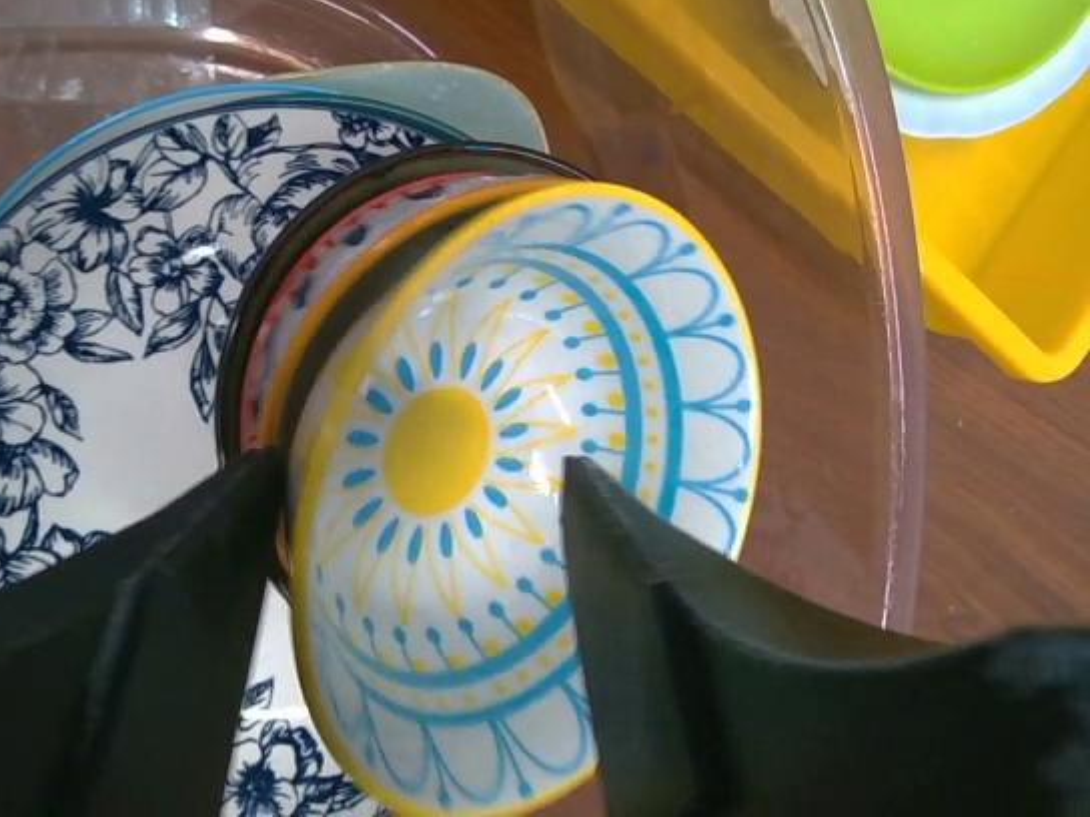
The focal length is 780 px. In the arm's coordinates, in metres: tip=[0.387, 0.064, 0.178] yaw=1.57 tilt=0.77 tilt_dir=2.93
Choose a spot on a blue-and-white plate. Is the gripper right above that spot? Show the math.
Blue-and-white plate: at (51, 417)
Where the gripper would land: (418, 471)
Offset right in the image ~ -0.089 m
Offset up in the image ~ -0.003 m
Image right, in the arm's axes = (cos(yaw), sin(yaw)) = (cos(1.57), sin(1.57)) = (0.001, 1.000)
Image up, in the arm's axes = (-sin(yaw), cos(yaw)) = (-1.000, 0.001)
Move = offset right * image right + offset up * image up = -0.089 * (0.001, 1.000) + (-0.003) * (-1.000, 0.001) = (0.003, -0.089) m
Goal = tip + move = (0.387, 0.064) + (0.003, -0.089) = (0.390, -0.025) m
Distance to move = sqrt(0.003**2 + (-0.089)**2) = 0.089 m
Lined up (within 0.02 m)? 0.089 >= 0.02, so no
